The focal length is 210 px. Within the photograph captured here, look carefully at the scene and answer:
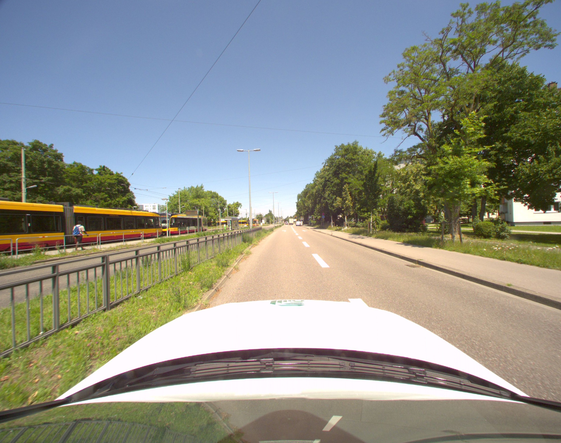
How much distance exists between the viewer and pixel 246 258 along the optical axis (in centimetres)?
882

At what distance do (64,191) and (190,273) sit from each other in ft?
148

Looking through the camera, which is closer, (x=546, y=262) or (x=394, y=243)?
(x=546, y=262)

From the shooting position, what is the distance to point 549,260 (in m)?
5.98

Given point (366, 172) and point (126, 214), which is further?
point (126, 214)

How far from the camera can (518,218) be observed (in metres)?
26.2

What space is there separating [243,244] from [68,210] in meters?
15.8

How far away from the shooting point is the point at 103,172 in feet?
170

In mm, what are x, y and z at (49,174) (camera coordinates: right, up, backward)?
(-37446, 7279, -33524)

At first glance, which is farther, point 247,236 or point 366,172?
point 366,172

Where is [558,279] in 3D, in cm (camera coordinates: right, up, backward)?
(616, -131, -472)

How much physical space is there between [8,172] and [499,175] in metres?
61.8

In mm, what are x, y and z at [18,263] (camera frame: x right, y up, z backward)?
(-11043, -1771, -8727)

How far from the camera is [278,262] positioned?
25.9ft

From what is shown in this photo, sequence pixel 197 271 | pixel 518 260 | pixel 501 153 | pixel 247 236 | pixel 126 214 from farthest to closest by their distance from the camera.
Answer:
pixel 126 214 → pixel 501 153 → pixel 247 236 → pixel 518 260 → pixel 197 271

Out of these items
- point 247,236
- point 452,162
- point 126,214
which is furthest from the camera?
point 126,214

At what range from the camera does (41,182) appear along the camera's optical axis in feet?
110

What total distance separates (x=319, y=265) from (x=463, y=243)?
6905mm

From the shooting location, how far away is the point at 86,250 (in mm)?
12335

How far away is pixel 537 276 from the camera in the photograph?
4.95 metres

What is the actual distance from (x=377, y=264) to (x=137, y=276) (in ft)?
23.9

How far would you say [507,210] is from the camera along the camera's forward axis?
31886mm

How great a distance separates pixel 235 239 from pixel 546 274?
1147 centimetres
